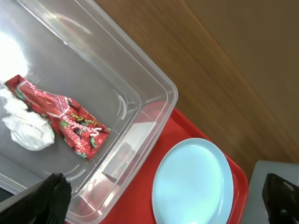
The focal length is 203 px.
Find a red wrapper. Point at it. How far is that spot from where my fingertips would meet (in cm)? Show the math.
Where the fingertips would meet: pixel (164, 184), depth ≈ 9.5 cm
Red wrapper: pixel (60, 118), depth ≈ 26.1 cm
Forward = object depth − fingertip depth = 26.1 − 9.5 = 16.6 cm
Right of the fingertips ≈ -13.7 cm
Down from the fingertips ≈ -2.6 cm
Total distance = √(forward² + right² + down²) = √(16.6² + (-13.7)² + (-2.6)²) = 21.7 cm
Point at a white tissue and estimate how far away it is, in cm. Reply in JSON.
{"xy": [29, 127], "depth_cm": 22.5}
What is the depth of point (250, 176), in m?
0.47
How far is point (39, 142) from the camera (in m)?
0.23
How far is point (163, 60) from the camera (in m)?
0.39
